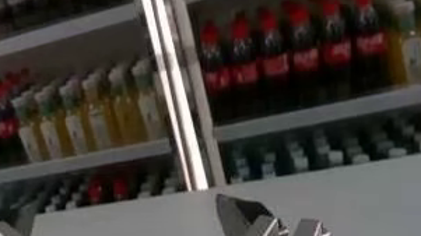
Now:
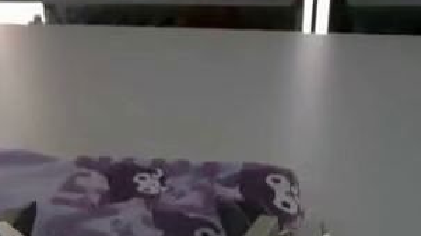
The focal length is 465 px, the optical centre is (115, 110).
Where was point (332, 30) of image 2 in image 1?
[206, 166]
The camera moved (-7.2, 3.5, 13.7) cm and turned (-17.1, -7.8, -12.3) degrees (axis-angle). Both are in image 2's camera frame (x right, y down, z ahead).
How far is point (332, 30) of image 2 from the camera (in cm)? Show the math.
In image 1: (206, 166)
Lens distortion: small
Corrected for the turn = (206, 166) rotated by (17.1, 7.8, 12.3) degrees = (275, 53)
Shift in x = 275 - 332 = -57 px
Pixels from centre = 275 - 115 = 160 px
Depth = (focal length * move right - pixels from centre * move ahead) / shift = (465 * (-7.2) - 160 * 13.7) / (-57) = (-3348 - 2192) / (-57) = -5540 / (-57) = 97.2 cm
